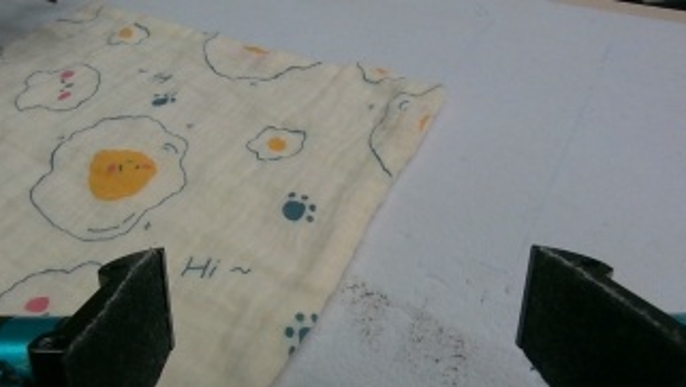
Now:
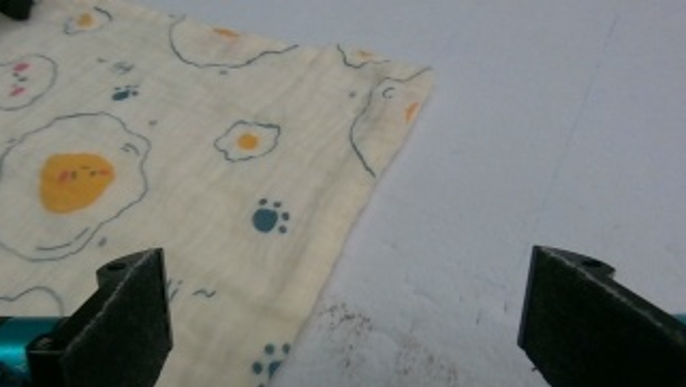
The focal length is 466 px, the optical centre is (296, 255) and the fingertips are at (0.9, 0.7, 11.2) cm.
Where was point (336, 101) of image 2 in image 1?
[356, 111]
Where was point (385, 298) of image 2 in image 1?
[401, 279]
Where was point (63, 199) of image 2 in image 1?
[110, 189]
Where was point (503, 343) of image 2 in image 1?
[504, 318]
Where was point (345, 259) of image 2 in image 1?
[365, 246]
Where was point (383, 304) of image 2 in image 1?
[399, 284]
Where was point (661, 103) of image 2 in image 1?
[648, 121]
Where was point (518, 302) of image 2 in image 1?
[518, 286]
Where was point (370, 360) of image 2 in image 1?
[388, 329]
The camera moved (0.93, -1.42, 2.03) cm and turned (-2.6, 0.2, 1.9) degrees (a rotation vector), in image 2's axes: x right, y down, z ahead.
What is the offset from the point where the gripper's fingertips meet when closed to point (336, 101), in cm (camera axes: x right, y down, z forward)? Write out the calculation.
Same point in image 1: (356, 111)
Lens distortion: small
With the camera's turn undone = (356, 111) rotated by (2.6, -0.2, -1.9) degrees = (350, 86)
Disparity in y = 86 - 101 = -15 px
Pixels from centre = 86 - 255 = -169 px
Depth = (focal length · move down - pixels from centre · move ahead) / disparity = (466 · (-1.42) - (-169) · 2.03) / (-15) = (-661.72 - (-343.07)) / (-15) = -318.65 / (-15) = 21.2 cm
Right of the camera = (x - centre x) · depth / focal length = (336 - 296) · 21.2 / 466 = 1.8 cm
Down from the camera = (y - centre y) · depth / focal length = (101 - 255) · 21.2 / 466 = -7.0 cm
From the fingertips = (right, down, depth) - fingertips = (1.8, -7.0, 21.2) - (0.9, 0.7, 11.2) = (0.9, -7.7, 10.0) cm
Between the fingers? no
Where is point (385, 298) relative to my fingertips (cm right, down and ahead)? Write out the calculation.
Same point in image 1: (401, 279)
Lens distortion: small
With the camera's turn undone = (401, 279) rotated by (2.6, -0.2, -1.9) degrees = (400, 254)
Disparity in y = 254 - 298 = -44 px
Pixels from centre = 254 - 255 = -1 px
Depth = (focal length · move down - pixels from centre · move ahead) / disparity = (466 · (-1.42) - (-1) · 2.03) / (-44) = (-661.72 - (-2.03)) / (-44) = -659.69 / (-44) = 15.0 cm
Right of the camera = (x - centre x) · depth / focal length = (385 - 296) · 15.0 / 466 = 2.9 cm
Down from the camera = (y - centre y) · depth / focal length = (298 - 255) · 15.0 / 466 = 1.4 cm
From the fingertips = (right, down, depth) - fingertips = (2.9, 1.4, 15.0) - (0.9, 0.7, 11.2) = (2.0, 0.7, 3.8) cm
Between the fingers? no
